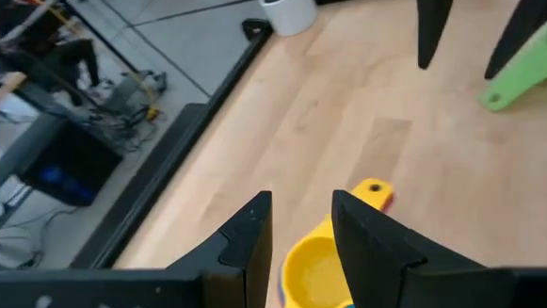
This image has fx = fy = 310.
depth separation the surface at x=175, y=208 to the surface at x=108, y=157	6.4ft
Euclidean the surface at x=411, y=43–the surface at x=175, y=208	1.4ft
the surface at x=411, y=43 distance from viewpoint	1.5ft
